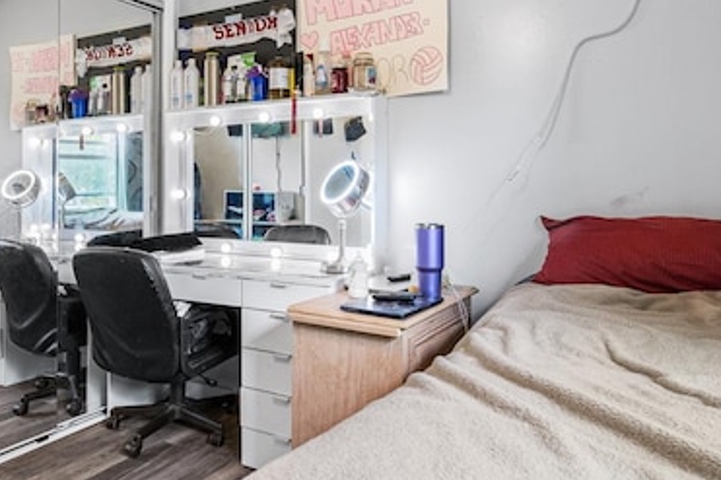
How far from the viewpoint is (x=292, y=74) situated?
275cm

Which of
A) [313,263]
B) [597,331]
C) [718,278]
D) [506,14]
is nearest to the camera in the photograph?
[597,331]

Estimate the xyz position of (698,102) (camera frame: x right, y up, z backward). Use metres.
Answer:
(1.21, 0.50, -2.07)

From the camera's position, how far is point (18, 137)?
8.16 feet

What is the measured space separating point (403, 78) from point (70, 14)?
1.69m

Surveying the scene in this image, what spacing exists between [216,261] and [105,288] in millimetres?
646

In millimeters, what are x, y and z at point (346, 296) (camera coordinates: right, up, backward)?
(-58, -206, -2217)

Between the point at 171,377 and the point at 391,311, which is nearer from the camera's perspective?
the point at 391,311

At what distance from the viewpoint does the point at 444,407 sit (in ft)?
3.82

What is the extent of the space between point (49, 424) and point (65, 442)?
136mm

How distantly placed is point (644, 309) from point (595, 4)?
1.20 meters

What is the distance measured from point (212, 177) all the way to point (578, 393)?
7.71ft

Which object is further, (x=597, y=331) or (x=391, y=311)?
(x=391, y=311)

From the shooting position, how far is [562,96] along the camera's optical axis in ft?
7.45

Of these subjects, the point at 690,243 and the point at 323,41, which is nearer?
the point at 690,243

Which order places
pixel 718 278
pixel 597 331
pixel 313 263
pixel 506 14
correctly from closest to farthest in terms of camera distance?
pixel 597 331, pixel 718 278, pixel 506 14, pixel 313 263

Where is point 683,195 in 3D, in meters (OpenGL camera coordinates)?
(1.16, 0.17, -2.12)

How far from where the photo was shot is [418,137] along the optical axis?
2585mm

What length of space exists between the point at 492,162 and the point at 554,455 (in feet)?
5.35

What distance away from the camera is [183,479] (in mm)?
2270

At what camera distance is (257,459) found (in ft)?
7.74

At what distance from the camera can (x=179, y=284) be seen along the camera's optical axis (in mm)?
2623

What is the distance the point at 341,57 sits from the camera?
2.69m
